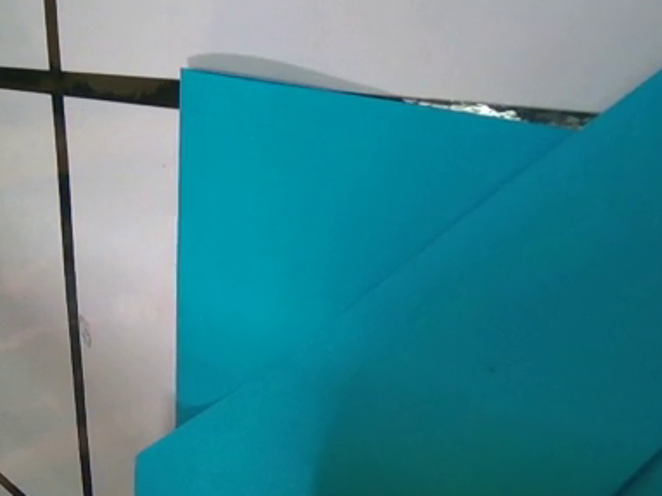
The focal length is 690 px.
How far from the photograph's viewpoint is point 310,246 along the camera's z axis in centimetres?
8.4

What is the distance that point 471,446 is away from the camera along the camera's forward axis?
0.07 metres

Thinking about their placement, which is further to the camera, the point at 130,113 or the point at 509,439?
the point at 130,113

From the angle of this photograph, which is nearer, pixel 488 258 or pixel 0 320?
pixel 488 258

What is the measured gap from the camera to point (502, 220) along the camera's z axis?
0.218ft

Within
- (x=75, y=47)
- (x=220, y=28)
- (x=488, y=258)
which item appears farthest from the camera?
(x=75, y=47)

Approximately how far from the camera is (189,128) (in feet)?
0.31

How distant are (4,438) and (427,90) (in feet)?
0.47

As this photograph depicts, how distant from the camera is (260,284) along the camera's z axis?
0.09 metres

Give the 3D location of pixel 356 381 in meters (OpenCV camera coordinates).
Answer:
(0.003, 0.016, 0.081)

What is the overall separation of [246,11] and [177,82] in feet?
0.05

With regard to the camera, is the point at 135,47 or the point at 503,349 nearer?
the point at 503,349

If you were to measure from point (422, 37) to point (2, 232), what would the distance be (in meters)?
0.11

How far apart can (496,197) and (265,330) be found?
39 millimetres

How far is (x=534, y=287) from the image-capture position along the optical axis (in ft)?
0.21

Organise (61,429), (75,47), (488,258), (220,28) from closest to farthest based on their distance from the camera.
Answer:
(488,258) → (220,28) → (75,47) → (61,429)

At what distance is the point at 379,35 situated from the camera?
0.241 ft

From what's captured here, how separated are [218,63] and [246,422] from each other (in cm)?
4.9

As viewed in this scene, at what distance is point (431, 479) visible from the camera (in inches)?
3.00

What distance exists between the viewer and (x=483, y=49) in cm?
6.6

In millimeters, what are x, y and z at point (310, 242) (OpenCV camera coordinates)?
(-3, -1, 84)

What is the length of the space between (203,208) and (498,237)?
1.79 inches

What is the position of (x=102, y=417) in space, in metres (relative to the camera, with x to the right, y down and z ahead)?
(-0.044, 0.032, 0.127)
